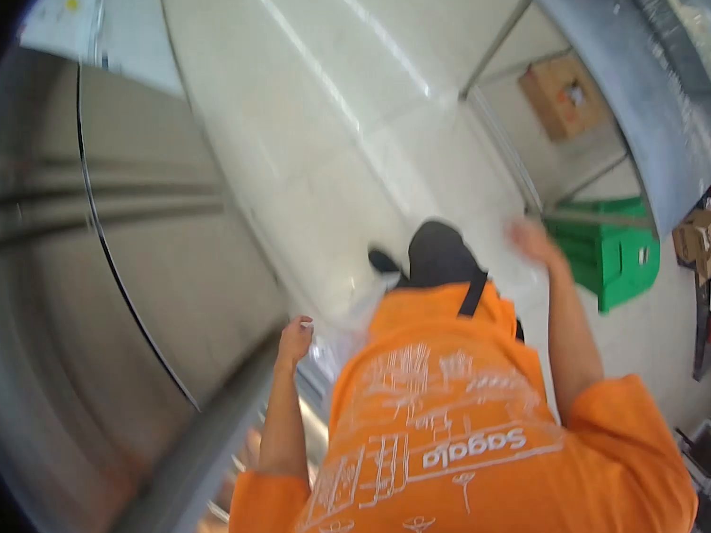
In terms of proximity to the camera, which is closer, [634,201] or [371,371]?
[371,371]

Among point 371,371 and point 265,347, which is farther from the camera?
point 265,347

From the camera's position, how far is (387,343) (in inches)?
15.04

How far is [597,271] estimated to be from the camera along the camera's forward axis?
0.746 meters

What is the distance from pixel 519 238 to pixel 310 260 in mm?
1010

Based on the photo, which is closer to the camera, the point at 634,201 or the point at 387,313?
the point at 387,313

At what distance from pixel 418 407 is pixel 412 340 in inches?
5.03

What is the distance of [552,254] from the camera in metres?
0.421

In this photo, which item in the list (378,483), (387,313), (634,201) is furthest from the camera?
(634,201)

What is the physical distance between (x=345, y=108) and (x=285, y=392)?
1.244m

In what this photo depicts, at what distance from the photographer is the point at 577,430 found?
196 mm

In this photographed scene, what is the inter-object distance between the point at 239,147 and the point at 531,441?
5.295 feet

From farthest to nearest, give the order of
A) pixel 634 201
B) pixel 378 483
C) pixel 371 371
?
pixel 634 201, pixel 371 371, pixel 378 483

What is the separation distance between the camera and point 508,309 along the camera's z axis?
42.5 centimetres

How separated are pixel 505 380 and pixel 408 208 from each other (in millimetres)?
1071

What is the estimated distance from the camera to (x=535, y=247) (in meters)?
0.464

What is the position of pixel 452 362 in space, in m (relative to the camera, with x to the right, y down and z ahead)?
(0.102, 0.105, 0.288)

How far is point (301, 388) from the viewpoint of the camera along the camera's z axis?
1212 mm

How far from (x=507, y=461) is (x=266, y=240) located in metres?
1.381

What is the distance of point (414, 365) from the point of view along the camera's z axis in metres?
0.316

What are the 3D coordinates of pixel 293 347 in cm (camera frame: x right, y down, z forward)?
(-13.1, 16.6, 57.8)

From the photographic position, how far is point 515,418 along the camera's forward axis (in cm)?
18.3

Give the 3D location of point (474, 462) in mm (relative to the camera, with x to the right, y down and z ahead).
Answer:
(79, 141, 158)
